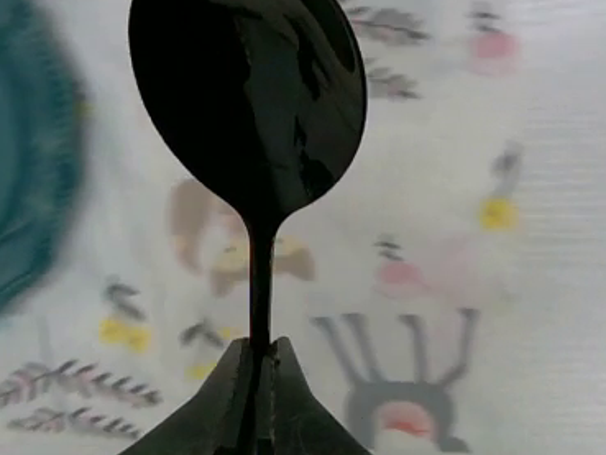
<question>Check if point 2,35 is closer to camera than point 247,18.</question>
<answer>no</answer>
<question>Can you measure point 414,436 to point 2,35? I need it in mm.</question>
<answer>260 mm</answer>
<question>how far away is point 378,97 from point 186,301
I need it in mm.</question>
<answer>129 mm</answer>
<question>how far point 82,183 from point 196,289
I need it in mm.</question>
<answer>74 mm</answer>
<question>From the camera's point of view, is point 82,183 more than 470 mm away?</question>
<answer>no</answer>
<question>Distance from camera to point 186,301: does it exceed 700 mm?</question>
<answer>no</answer>
